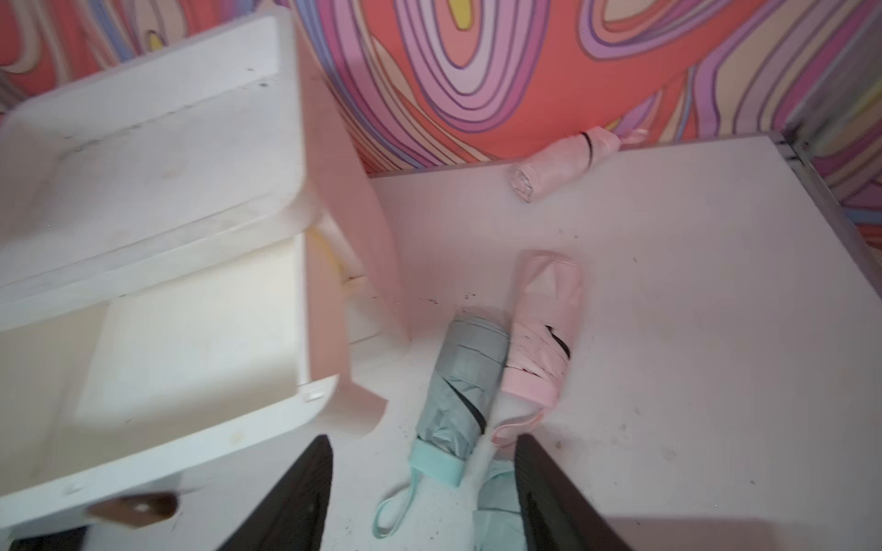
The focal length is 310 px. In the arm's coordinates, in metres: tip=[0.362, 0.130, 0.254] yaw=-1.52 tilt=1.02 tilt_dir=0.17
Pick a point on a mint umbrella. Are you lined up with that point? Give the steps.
Mint umbrella: at (461, 381)
Where the gripper would land, going straight down: (475, 470)
Error right in the picture ≈ -0.008 m
Error up in the picture ≈ 0.074 m
Picture right, in the arm's axes = (cos(yaw), sin(yaw)) = (cos(-1.52), sin(-1.52)) = (0.051, -0.999)
Picture up, in the arm's axes = (-sin(yaw), cos(yaw)) = (0.999, 0.051)
Move = error right * picture right + error up * picture up = -0.008 * (0.051, -0.999) + 0.074 * (0.999, 0.051) = (0.074, 0.012) m
New position = tip + move = (0.362, 0.130) + (0.074, 0.012) = (0.436, 0.142) m
Length of the move = sqrt(0.074^2 + 0.012^2) = 0.075 m
Lined up (within 0.02 m)? 0.075 >= 0.02, so no
